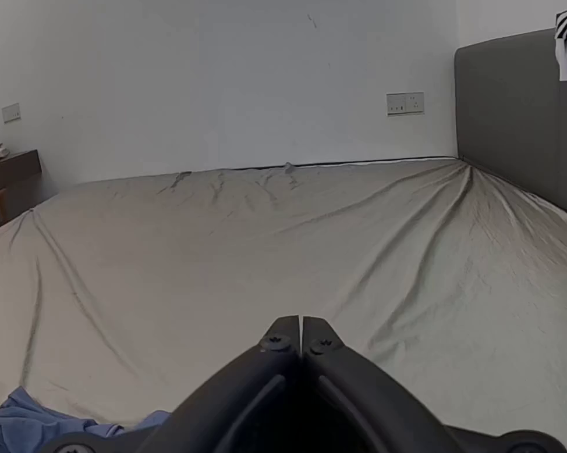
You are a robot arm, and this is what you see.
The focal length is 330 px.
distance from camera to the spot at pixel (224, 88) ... 1377 millimeters
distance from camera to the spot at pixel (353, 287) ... 587 millimeters
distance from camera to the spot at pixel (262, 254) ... 743 millimeters
